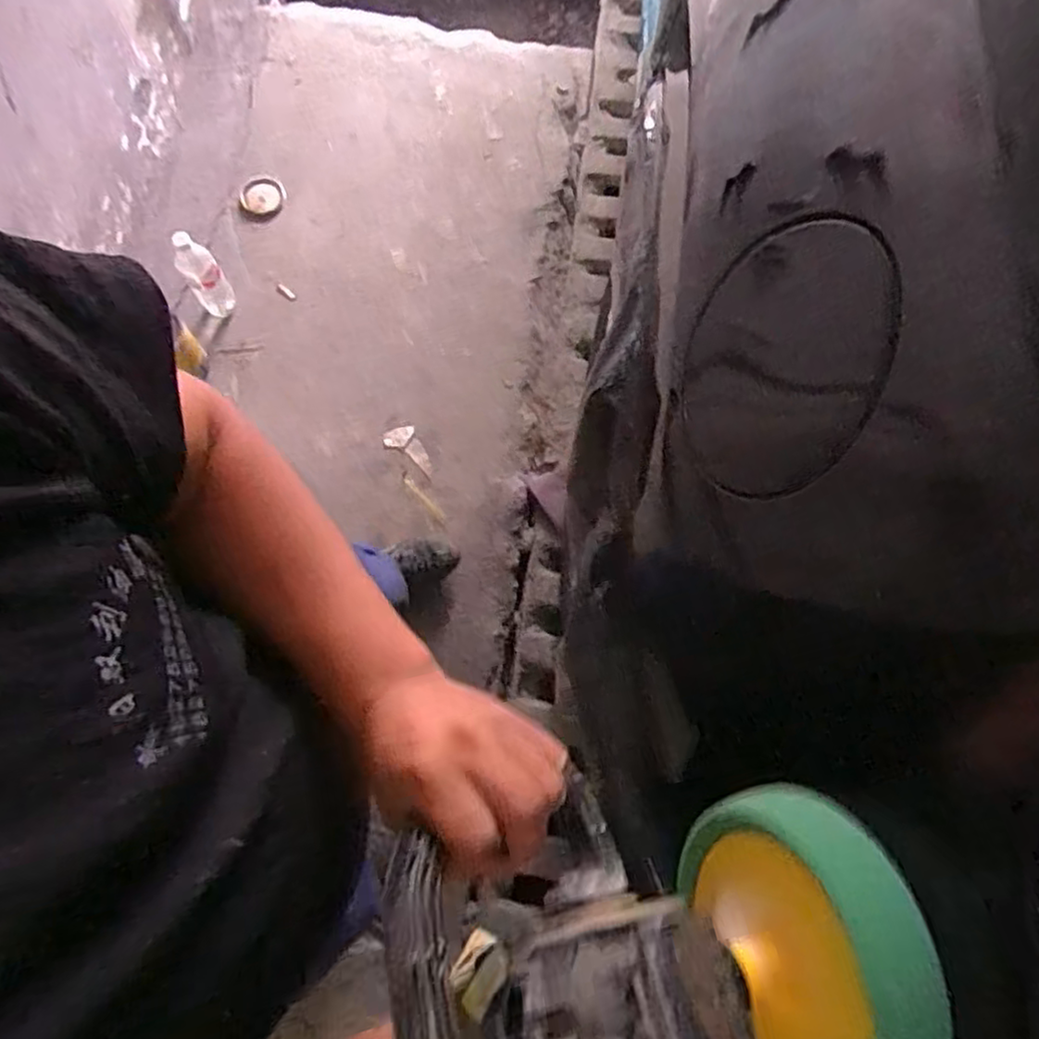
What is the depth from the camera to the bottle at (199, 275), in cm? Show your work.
Opposite edges: (175, 231), (229, 316)
Physical span across the view ~ 20.9 cm
Span in pixels = sqrt((229 - 175)**2 + (316 - 231)**2) = 101 px
Focal length ~ 690 px
Distance from the camera = focal length * physical span / span in pixels = 690 * 20.9 / 101 = 142.8 cm
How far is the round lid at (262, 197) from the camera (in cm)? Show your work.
Opposite edges: (238, 197), (286, 197)
Physical span across the view ~ 11.0 cm
Span in pixels = 286 - 238 = 48 px
Distance from the camera = focal length * physical span / span in pixels = 690 * 11.0 / 48 = 158.1 cm
